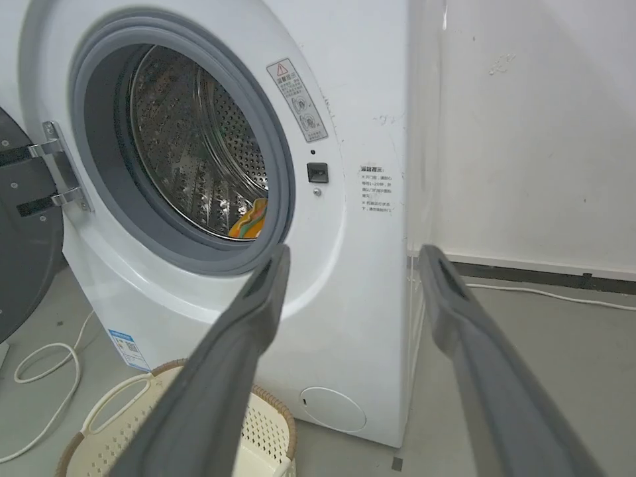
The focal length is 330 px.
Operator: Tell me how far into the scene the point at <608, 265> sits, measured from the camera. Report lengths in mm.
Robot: 704
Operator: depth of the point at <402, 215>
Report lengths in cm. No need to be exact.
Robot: 33
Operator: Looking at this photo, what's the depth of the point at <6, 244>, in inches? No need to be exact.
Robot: 20
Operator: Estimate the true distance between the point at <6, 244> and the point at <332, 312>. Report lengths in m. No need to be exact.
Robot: 0.49
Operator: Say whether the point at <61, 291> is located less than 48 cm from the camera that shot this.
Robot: nope
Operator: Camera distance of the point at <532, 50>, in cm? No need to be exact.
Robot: 62
